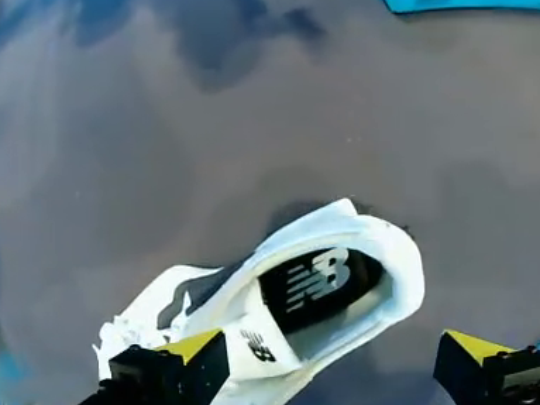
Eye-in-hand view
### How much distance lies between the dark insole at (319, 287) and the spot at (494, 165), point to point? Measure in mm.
206mm

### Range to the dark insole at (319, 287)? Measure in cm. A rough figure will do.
20cm

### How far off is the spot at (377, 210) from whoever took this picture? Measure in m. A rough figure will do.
0.24m

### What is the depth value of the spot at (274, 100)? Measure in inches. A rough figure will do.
10in

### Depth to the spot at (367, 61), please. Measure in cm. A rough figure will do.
24cm

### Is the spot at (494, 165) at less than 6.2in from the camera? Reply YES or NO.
NO

